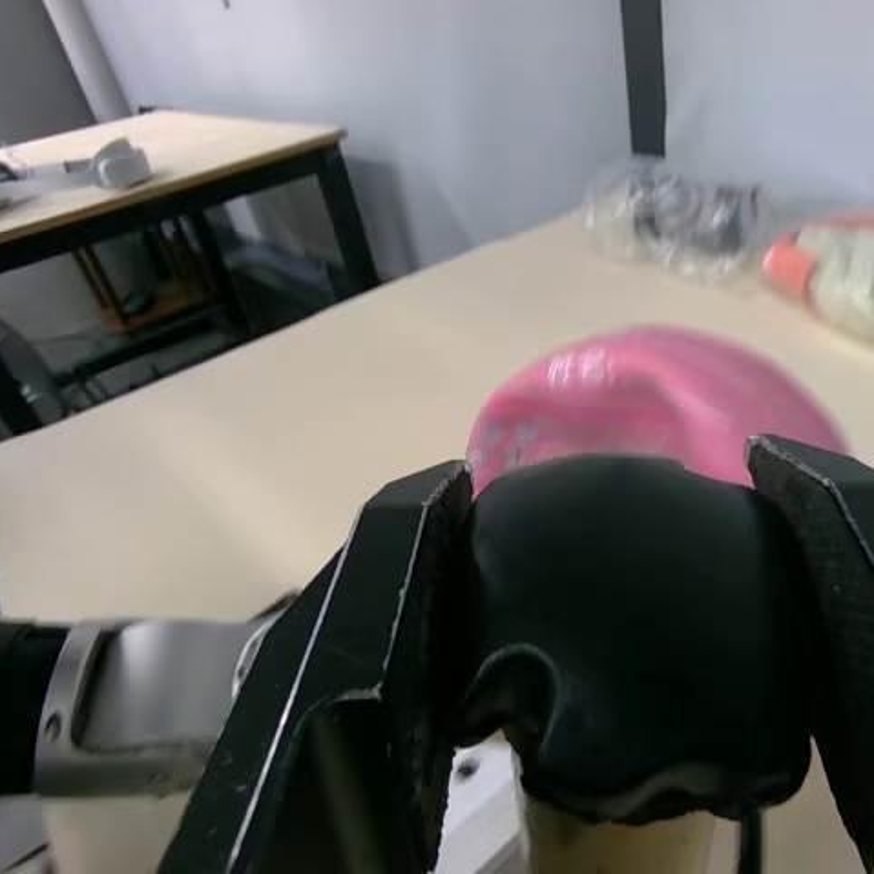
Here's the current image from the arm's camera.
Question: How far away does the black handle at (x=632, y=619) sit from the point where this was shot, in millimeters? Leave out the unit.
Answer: 66

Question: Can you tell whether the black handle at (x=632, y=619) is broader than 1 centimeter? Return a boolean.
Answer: true

